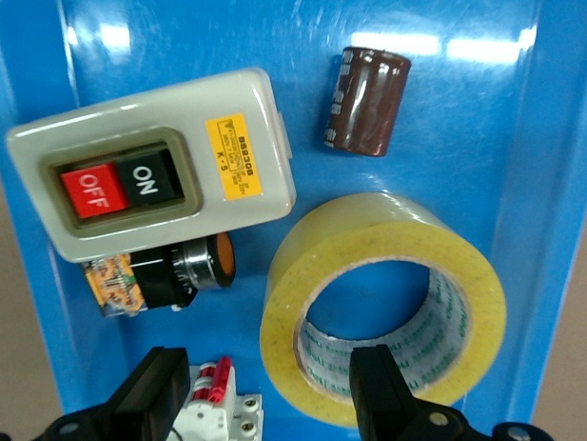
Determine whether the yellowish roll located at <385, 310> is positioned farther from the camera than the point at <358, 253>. Yes
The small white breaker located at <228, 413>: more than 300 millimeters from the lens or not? No
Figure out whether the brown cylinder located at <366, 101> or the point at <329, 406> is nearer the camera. The brown cylinder located at <366, 101>
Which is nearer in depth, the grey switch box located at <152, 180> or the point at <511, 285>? The grey switch box located at <152, 180>
